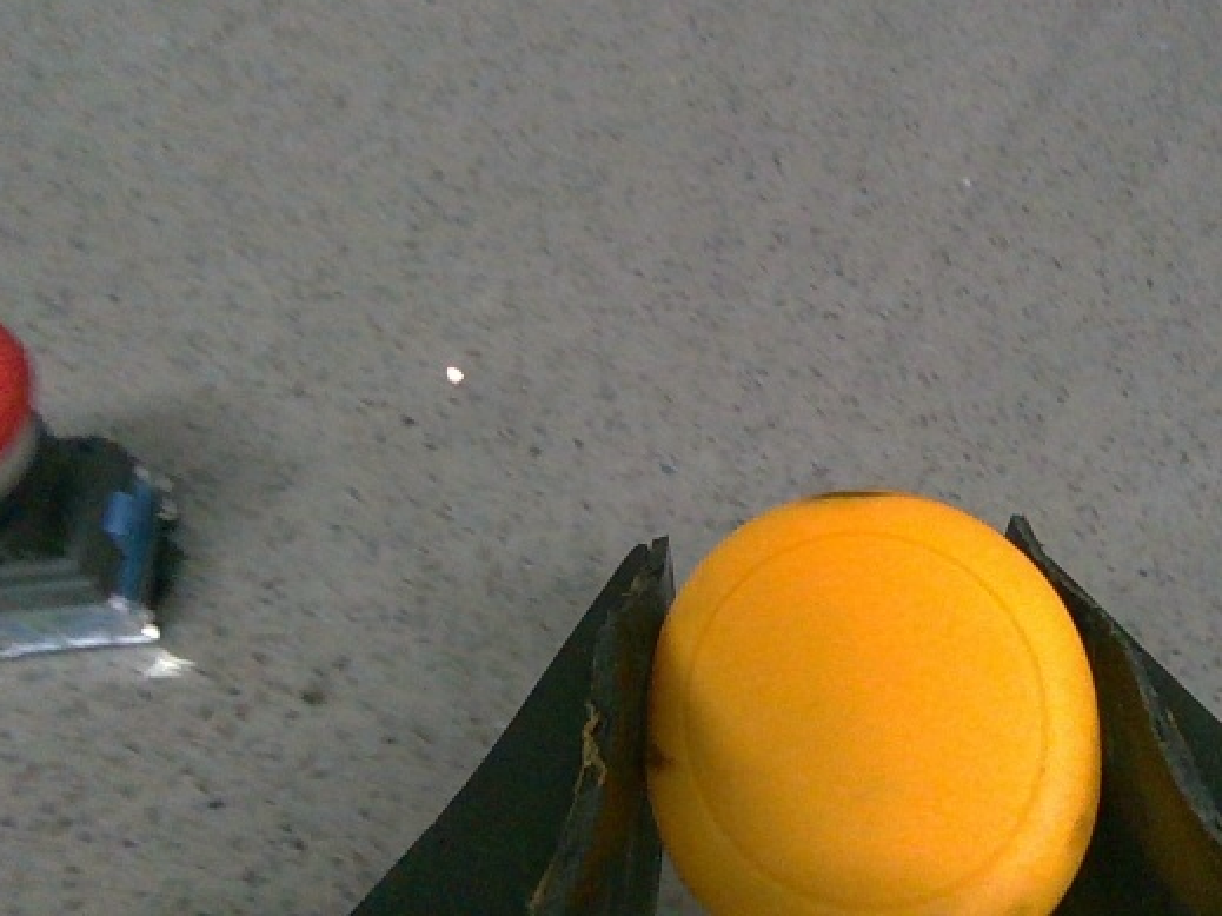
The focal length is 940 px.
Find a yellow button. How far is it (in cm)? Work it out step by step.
Pixel: (879, 740)
Edge pixels: (651, 704), (1093, 704)
Size in the image = 1093 - 651 = 442 px
Real size ~ 3.5 cm
Depth = focal length * real size / size in the image = 940 * 3.5 / 442 = 7.4 cm
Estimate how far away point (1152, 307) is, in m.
0.30
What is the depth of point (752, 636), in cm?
7.6
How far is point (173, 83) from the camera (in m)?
0.28
